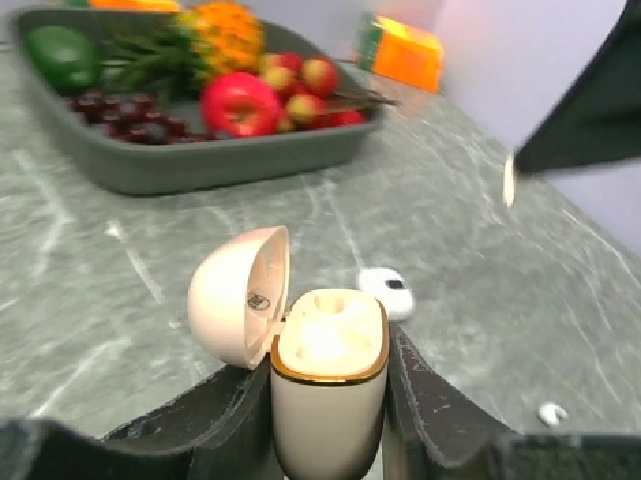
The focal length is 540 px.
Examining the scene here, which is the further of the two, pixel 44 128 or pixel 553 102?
pixel 553 102

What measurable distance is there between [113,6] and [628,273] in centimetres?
68.5

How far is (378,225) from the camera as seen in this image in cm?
55.8

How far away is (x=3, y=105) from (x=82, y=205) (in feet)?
0.508

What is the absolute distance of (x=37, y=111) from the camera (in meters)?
0.505

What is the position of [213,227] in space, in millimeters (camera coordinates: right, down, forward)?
(-94, -11, 482)

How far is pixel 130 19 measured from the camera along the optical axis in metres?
0.596

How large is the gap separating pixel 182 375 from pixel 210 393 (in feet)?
0.936

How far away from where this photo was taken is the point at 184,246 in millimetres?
454

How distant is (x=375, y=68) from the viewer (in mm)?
867

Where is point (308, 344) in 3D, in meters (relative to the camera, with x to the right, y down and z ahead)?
(-0.002, 0.021, 0.109)

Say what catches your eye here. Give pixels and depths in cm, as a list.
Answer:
- loose earbuds [389,289]: 45.0 cm
- charging case [325,382]: 9.6 cm

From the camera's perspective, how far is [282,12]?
0.800m

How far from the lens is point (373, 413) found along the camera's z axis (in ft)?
0.333

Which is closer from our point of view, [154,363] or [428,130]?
[154,363]

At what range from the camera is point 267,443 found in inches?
4.04

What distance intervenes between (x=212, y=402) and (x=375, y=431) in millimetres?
35

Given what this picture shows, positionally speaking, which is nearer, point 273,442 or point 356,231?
point 273,442
